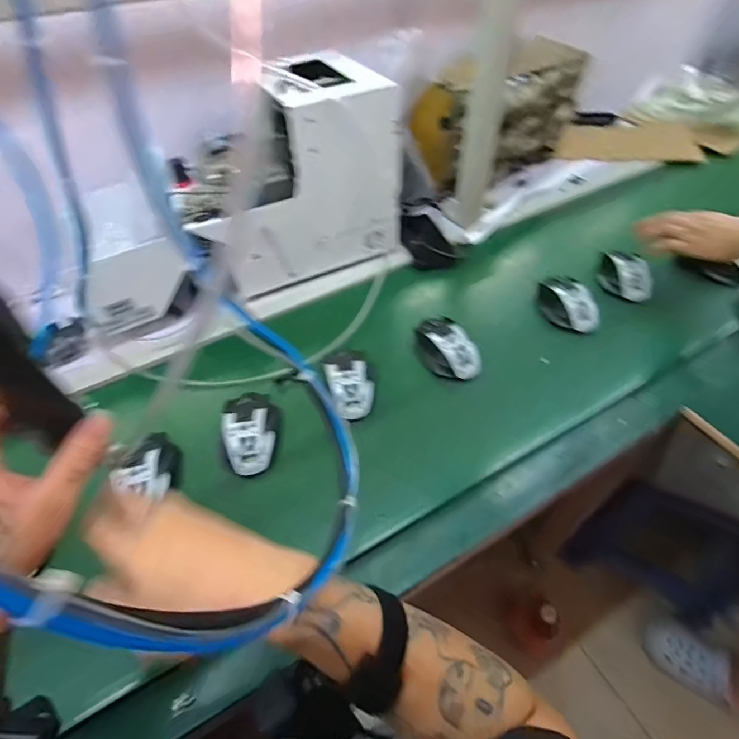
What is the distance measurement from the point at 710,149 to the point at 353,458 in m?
1.21

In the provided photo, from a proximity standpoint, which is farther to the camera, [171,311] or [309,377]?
[171,311]

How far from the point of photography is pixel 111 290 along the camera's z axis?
24.63 inches

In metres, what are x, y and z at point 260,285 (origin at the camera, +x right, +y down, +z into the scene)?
(-0.182, -0.140, 0.713)

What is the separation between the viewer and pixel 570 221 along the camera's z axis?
2.972 ft

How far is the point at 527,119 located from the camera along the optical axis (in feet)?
2.86

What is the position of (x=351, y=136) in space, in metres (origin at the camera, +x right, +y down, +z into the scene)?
(-0.027, -0.337, 0.624)

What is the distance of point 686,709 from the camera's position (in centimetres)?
86.3

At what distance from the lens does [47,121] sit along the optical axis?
363 millimetres

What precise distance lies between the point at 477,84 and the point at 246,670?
2.794ft

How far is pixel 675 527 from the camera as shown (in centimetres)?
111.4

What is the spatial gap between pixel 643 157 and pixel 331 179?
82.2 centimetres

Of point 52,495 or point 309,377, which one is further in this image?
point 309,377

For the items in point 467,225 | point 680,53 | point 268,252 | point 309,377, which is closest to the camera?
point 309,377

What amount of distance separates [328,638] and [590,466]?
39.8 centimetres

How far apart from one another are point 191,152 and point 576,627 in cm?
133.3

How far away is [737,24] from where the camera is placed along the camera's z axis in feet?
3.85

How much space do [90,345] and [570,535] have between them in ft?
3.71

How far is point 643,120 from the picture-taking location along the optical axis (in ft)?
3.70

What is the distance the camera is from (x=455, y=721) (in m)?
0.27

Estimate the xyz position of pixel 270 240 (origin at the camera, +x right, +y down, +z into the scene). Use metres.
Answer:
(-0.157, -0.203, 0.676)

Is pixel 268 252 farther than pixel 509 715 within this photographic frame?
Yes

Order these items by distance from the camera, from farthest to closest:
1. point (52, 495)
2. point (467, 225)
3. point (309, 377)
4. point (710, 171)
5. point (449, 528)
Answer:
point (710, 171), point (467, 225), point (449, 528), point (309, 377), point (52, 495)
